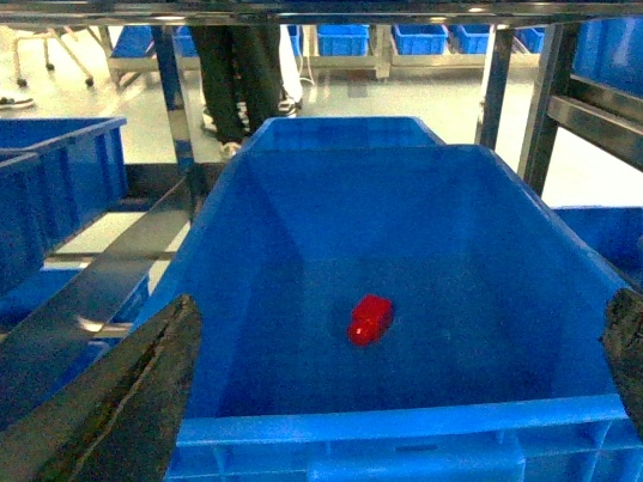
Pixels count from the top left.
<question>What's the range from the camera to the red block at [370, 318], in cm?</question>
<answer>about 53.0 centimetres</answer>
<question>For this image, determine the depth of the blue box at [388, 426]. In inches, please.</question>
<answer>about 9.0 inches</answer>
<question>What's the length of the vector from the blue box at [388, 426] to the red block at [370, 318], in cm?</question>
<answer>about 30.2 centimetres</answer>
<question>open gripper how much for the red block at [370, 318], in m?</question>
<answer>about 0.050 metres</answer>
